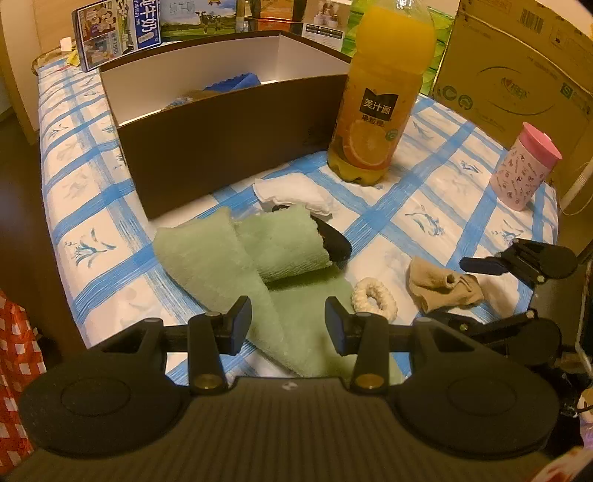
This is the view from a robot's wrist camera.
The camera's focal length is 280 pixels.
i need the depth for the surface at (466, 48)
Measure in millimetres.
444 millimetres
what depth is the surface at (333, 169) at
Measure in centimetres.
35.8 centimetres
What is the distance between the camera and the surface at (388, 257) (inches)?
11.1 inches
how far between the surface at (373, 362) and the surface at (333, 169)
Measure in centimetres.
31.7 centimetres
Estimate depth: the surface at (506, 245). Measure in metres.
0.314 metres
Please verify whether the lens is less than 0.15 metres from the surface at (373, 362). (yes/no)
yes
